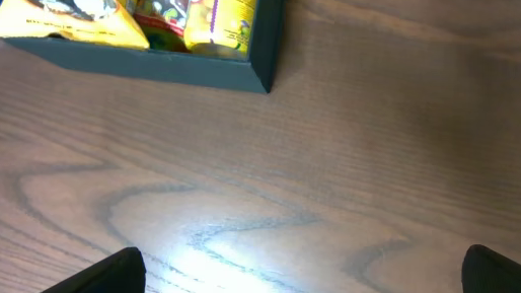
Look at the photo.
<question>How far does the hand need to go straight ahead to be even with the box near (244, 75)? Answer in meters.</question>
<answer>The box near (244, 75): 0.184m.</answer>
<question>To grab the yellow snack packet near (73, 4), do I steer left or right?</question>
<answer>Left, no doubt.</answer>
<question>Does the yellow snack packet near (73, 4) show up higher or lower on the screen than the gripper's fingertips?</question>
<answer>The yellow snack packet near (73, 4) is higher in the photo.</answer>
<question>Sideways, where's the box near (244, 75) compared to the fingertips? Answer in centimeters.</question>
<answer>Should be 4.3cm left.</answer>
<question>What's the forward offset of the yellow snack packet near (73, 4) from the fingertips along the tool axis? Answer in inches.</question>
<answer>That'd be 7.5in.</answer>
